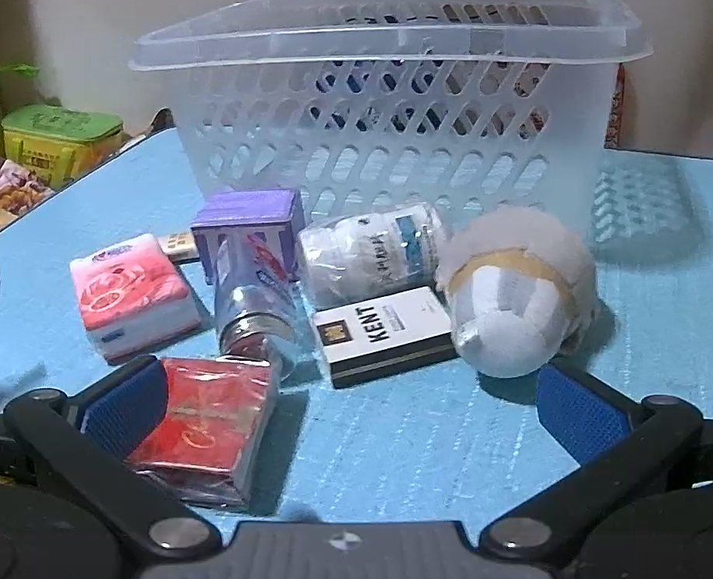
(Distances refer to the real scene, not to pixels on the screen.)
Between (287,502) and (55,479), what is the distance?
5.30 inches

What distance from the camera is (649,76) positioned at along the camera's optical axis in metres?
1.058

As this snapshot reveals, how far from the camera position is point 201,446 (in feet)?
0.621

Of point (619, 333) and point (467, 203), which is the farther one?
point (467, 203)

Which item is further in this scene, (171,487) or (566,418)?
(171,487)

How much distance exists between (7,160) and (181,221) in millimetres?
909

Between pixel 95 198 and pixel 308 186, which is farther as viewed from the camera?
pixel 95 198

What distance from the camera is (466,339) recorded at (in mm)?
208

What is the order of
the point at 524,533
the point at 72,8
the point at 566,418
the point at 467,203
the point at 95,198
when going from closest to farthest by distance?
the point at 524,533
the point at 566,418
the point at 467,203
the point at 95,198
the point at 72,8

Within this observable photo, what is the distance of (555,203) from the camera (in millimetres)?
276

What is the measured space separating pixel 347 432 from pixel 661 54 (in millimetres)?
1165

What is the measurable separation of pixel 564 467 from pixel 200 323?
180mm

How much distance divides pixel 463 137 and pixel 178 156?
12.39 inches

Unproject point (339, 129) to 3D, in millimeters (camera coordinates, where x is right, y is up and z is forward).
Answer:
(-9, 80, 286)

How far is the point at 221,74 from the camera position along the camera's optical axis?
28.4 centimetres

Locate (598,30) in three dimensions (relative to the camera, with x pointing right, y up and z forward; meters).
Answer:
(0.103, 0.107, 0.213)

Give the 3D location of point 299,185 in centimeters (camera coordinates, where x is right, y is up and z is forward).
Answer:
(-3.2, 5.7, 31.7)

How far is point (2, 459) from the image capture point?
79mm

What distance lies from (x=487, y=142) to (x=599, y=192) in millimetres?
139

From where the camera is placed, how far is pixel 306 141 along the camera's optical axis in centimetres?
29.6

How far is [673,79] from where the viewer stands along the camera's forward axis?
3.451 ft

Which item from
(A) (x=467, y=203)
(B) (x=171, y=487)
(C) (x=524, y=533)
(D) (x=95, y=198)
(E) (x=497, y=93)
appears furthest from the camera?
(D) (x=95, y=198)

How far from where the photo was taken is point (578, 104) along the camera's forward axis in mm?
240
